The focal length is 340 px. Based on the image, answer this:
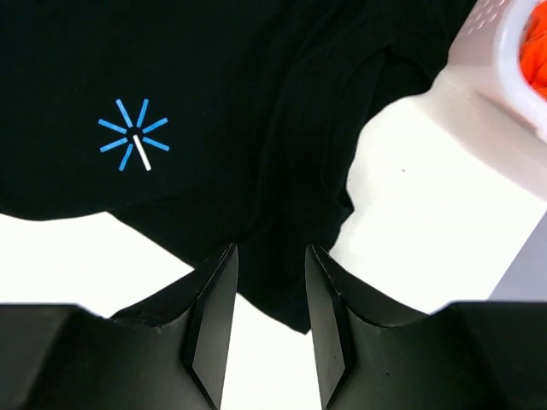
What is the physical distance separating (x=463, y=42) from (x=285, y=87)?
0.140 meters

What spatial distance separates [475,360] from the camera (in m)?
0.030

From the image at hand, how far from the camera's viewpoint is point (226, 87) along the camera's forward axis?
9.70 inches

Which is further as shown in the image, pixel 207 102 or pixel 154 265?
pixel 154 265

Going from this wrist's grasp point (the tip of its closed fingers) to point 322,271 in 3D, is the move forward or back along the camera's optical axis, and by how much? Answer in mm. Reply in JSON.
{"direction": "back", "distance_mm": 42}

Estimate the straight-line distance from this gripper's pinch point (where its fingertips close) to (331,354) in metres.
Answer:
0.070

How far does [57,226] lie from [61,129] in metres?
0.078

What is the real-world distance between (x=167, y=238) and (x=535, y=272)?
39.4 centimetres

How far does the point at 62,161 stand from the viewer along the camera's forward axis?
9.41 inches

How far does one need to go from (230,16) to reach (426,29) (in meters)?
0.153

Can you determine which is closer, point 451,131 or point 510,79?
point 510,79

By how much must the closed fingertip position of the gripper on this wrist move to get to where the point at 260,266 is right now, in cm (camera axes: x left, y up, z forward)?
(0.9, -3.4, 14.2)

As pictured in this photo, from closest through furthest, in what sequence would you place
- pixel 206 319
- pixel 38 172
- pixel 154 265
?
pixel 206 319
pixel 38 172
pixel 154 265

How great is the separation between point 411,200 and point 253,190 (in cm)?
15.1

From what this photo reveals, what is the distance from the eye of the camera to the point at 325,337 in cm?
9.2

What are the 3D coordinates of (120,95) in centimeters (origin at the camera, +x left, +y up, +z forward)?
(10.5, 7.6, 23.5)

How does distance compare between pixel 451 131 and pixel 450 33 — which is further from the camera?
pixel 451 131

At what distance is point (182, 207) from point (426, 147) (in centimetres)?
21.9

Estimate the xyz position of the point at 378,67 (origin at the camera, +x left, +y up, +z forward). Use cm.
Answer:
(-7.9, 10.0, 24.6)

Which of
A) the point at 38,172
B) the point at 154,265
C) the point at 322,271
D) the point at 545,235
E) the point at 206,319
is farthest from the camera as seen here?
the point at 545,235

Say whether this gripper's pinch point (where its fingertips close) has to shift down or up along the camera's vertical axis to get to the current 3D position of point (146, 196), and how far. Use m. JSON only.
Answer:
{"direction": "up", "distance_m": 0.026}

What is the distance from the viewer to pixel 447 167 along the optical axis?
31.1 cm

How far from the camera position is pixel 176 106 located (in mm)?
241

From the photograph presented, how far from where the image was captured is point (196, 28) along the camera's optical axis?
23.3 centimetres

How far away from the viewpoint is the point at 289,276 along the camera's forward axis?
28.2 cm

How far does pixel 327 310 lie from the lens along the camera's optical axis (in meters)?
0.086

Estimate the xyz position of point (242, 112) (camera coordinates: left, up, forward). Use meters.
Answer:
(0.021, 0.069, 0.254)
